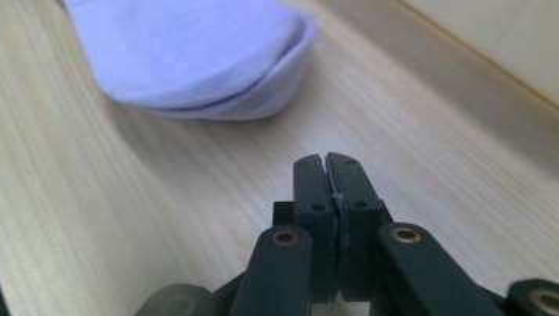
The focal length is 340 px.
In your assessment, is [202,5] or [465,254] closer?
[465,254]

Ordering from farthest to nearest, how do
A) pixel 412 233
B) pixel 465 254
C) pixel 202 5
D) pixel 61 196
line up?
pixel 202 5
pixel 61 196
pixel 465 254
pixel 412 233

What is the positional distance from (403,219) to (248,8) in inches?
4.52

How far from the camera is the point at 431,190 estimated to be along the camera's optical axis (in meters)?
0.113

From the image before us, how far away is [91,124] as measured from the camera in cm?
13.7

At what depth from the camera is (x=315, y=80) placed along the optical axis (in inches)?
5.44

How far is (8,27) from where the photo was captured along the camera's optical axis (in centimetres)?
16.7

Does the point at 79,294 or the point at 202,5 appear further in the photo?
the point at 202,5

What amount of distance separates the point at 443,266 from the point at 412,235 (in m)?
0.011

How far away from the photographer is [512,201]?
109mm

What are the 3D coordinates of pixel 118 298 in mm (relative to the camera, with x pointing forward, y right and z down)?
(105, -49, 43)

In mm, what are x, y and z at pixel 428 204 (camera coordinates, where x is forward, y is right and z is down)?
(111, 50, 15)

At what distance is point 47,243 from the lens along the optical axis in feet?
0.378

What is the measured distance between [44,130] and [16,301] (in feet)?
0.210

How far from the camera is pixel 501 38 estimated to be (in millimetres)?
120

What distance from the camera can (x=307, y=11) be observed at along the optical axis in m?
0.155

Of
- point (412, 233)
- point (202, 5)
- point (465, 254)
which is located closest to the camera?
point (412, 233)

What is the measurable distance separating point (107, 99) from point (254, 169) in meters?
0.071

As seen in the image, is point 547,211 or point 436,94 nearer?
point 547,211

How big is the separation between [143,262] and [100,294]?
1.5 centimetres

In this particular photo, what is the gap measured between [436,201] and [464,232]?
1.3 centimetres

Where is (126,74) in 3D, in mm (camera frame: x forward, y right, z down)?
(142, -63, -34)

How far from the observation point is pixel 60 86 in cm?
14.7
